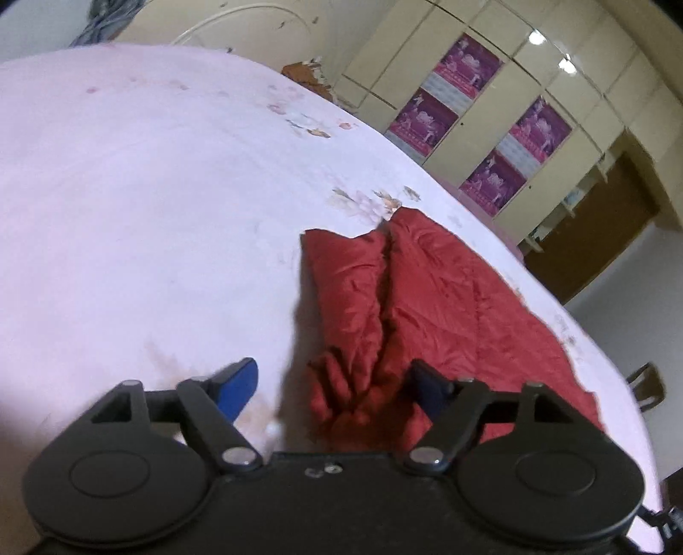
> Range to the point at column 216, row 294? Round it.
Looks like 19 centimeters.
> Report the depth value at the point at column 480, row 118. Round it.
It's roughly 200 centimeters from the lens.
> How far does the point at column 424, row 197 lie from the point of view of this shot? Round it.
55 centimeters or so.
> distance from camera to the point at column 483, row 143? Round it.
The camera is 210 centimeters from the point at column 483, row 143.
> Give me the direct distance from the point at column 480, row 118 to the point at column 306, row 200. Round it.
~236 centimeters
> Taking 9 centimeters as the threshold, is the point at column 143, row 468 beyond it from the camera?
No.
